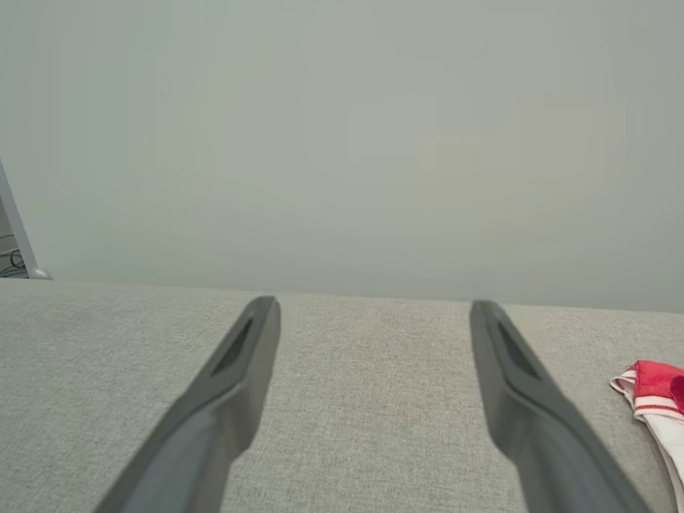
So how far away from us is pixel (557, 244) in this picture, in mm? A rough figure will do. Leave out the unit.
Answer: 629
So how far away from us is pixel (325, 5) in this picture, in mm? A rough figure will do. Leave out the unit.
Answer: 575
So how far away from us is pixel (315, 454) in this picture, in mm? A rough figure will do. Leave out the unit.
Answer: 285
